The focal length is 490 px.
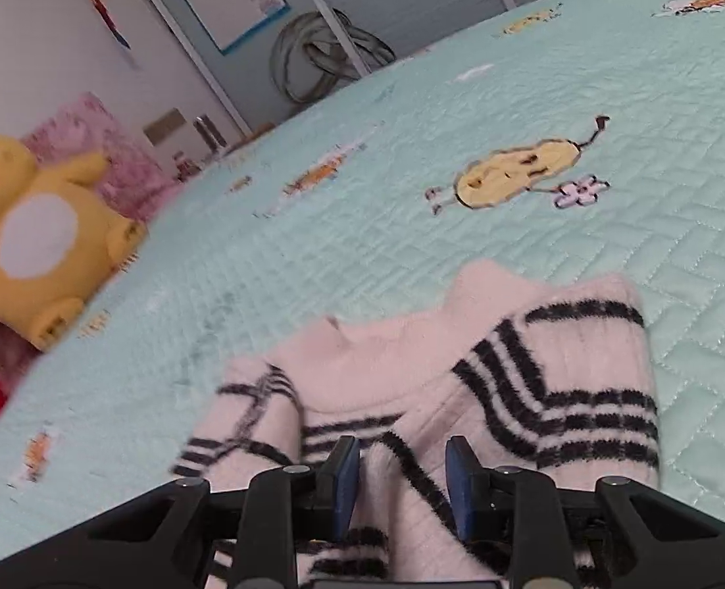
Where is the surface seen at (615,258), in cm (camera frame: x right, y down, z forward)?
(11.2, -1.8, 20.0)

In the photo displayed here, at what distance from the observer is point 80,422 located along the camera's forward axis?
0.46 metres

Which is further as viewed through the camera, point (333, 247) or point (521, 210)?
point (333, 247)

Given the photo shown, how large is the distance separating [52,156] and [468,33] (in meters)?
1.22

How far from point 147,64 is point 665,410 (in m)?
2.26

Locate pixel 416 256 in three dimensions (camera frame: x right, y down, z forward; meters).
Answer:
(0.033, -0.024, 0.301)

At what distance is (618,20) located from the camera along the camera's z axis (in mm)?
482

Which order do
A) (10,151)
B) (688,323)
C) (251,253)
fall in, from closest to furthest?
(688,323), (251,253), (10,151)

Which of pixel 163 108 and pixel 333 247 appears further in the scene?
pixel 163 108

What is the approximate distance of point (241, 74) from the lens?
2.07 metres

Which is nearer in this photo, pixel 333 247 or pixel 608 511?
pixel 608 511

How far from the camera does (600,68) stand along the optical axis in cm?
38.4

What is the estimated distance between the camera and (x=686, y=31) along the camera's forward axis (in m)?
0.35

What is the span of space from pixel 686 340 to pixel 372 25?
6.538ft

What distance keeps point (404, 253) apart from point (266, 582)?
0.27m

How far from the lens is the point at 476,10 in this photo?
1643mm

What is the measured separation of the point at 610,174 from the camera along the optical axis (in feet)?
0.82

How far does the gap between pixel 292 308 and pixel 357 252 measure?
6.1cm

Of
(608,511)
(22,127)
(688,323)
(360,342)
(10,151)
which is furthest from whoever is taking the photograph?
(22,127)

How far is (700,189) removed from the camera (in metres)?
0.20

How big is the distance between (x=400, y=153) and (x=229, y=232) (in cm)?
26.6

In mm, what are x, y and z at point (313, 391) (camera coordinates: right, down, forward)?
(-24, 47, 236)

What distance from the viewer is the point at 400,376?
0.21m
